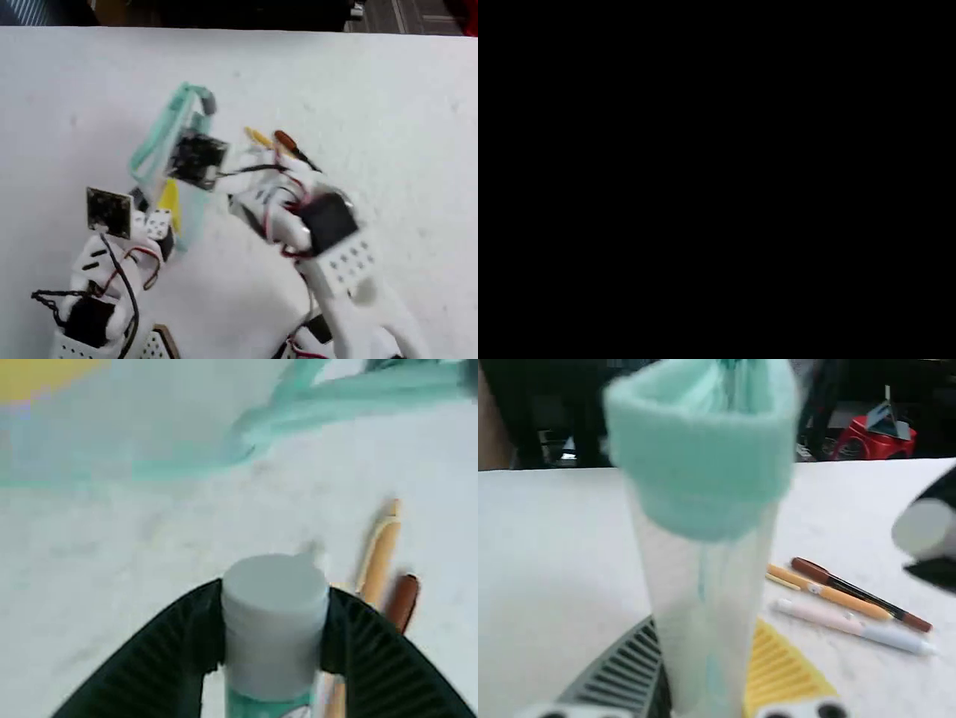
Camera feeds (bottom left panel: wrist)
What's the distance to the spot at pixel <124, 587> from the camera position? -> Approx. 27.6 cm.
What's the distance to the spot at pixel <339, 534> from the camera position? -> Approx. 31.4 cm.
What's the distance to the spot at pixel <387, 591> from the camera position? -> Approx. 32.0 cm.
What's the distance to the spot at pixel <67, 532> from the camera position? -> Approx. 27.1 cm.
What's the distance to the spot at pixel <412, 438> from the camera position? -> Approx. 33.5 cm.
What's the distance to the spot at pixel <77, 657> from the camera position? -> Approx. 26.8 cm.
